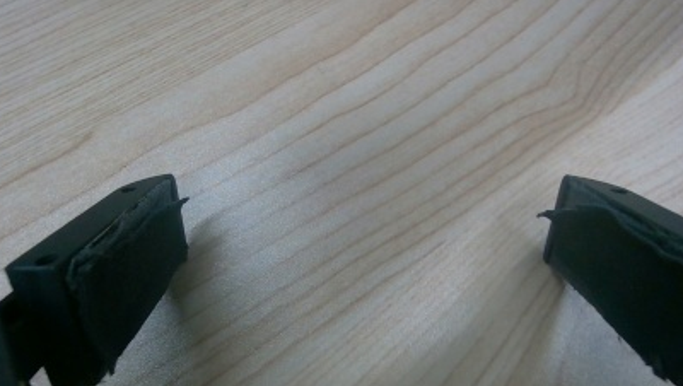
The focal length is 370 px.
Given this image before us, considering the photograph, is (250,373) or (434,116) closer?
(250,373)

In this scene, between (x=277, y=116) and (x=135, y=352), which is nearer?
(x=135, y=352)

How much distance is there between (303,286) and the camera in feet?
0.330

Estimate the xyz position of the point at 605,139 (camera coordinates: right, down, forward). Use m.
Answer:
(0.084, -0.017, 0.119)

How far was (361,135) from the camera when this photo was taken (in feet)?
0.387

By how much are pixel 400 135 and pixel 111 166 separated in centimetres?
9.0

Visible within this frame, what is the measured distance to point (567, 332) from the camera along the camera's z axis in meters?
0.098

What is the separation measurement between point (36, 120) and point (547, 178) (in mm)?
163

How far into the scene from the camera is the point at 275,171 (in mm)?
113

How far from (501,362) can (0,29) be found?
0.196 meters

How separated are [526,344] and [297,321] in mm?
60

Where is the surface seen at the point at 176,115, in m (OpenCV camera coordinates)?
(-0.054, -0.025, 0.119)

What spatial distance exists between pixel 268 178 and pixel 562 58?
4.32 inches

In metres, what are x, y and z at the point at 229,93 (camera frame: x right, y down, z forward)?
(-0.037, -0.033, 0.123)

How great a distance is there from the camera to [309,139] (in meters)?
0.117

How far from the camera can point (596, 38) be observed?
13.4 cm

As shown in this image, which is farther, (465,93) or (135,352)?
(465,93)

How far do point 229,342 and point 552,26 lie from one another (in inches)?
5.94

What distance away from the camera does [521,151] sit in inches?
4.60

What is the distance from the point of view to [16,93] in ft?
0.398

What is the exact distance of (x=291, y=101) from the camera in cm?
12.2
